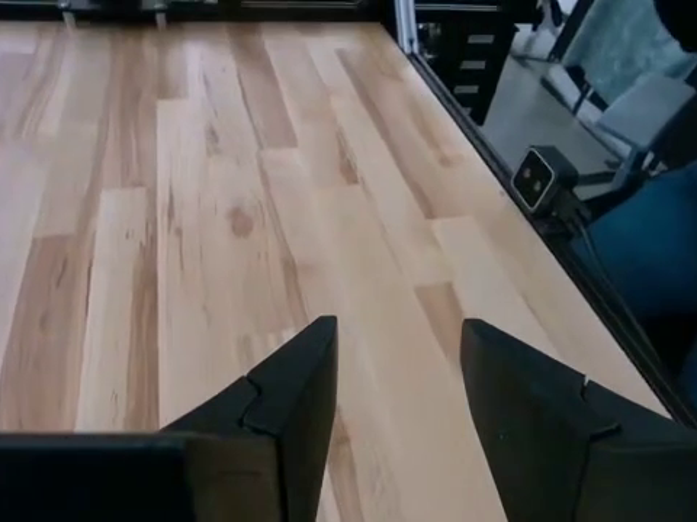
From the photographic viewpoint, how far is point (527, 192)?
426 millimetres

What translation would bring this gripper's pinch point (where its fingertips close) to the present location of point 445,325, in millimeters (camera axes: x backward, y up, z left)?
(-232, -27, -58)

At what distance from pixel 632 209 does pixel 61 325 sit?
914 mm

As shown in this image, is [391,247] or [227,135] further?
[227,135]

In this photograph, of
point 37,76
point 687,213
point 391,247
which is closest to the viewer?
point 391,247

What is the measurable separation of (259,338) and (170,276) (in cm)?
8.6

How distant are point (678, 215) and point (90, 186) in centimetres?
87.4

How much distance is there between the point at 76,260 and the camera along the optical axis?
0.35 m

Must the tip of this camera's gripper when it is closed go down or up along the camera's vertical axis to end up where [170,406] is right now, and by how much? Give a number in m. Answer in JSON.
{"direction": "down", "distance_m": 0.067}

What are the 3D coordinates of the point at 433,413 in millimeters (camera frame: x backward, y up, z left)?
(-293, -97, -54)

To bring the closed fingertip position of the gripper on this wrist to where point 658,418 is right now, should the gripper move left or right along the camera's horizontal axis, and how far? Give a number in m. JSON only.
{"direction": "right", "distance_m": 0.029}

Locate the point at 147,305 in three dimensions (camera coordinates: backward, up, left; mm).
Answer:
(-327, -31, 139)

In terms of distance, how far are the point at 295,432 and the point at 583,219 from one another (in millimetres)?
385

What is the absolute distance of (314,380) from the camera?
0.07 meters

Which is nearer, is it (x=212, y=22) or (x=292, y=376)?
(x=292, y=376)

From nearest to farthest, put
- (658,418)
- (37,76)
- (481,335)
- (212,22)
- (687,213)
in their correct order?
(658,418) < (481,335) < (37,76) < (212,22) < (687,213)

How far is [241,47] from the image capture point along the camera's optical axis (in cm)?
62.2

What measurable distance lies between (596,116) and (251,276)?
2859mm

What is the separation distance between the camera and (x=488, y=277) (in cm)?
37.8

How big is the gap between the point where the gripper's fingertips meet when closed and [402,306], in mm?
242

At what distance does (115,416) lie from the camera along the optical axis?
0.27 m

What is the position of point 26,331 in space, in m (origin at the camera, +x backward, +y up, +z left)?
(-0.304, -0.045, 0.207)

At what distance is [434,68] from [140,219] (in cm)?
61.7

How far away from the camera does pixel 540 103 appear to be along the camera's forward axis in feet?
8.90

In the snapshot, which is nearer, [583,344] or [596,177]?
[583,344]

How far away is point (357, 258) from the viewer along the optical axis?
37.8 centimetres

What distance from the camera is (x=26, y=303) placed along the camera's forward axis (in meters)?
0.32
